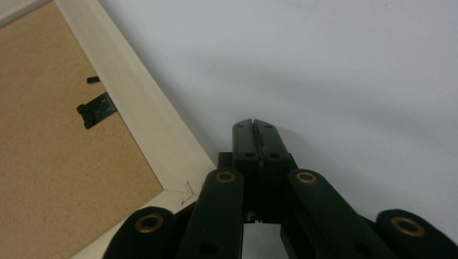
(1) Would you mind estimating how wide the small black clip seen at [96, 109] is? [centimeters]
Solution: about 2.0 cm
(2) distance camera the small black clip seen at [96, 109]
[centimeters]
Solution: about 13.9 cm
